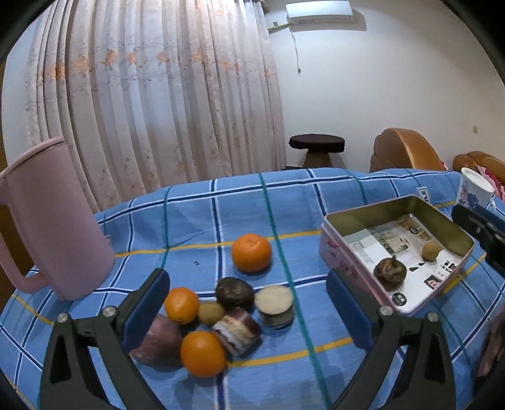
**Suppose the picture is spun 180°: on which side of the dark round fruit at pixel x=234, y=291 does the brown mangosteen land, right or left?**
left

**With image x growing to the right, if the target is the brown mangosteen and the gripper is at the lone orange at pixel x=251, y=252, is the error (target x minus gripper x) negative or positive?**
positive

